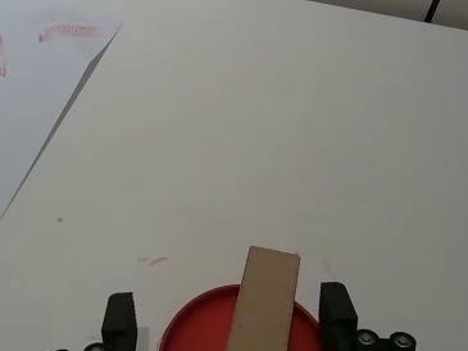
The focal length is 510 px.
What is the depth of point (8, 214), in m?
0.23
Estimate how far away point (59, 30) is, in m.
0.32
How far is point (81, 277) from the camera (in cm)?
21.2
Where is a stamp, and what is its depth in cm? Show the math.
Position in the image: (260, 331)
Edge pixels: (231, 324), (289, 334)
Span in pixels = √((289 - 231)² + (334 - 324)²) = 59 px
True span ≈ 1.9 cm
Distance from the camera = focal length · true span / span in pixels = 510 · 1.9 / 59 = 16.4 cm
